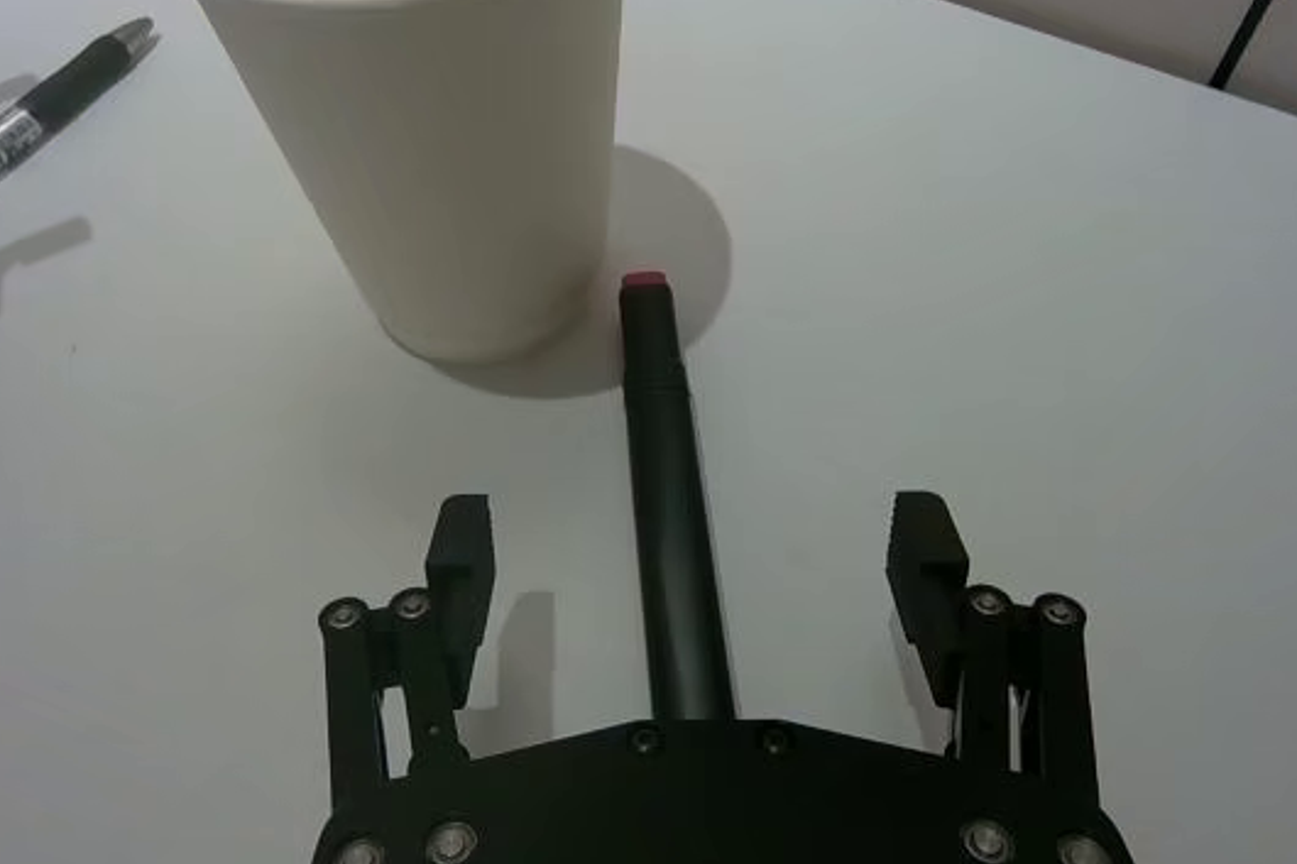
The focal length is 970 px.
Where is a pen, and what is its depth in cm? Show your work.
Position in the image: (674, 468)
Edges: (633, 502), (704, 494)
Size in pixels = sqrt((704 - 633)**2 + (502 - 494)**2) = 71 px
Actual size ~ 1.5 cm
Depth = focal length * actual size / size in pixels = 970 * 1.5 / 71 = 20.5 cm
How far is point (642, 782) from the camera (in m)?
0.109
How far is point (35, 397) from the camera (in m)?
0.238
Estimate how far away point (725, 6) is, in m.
0.339
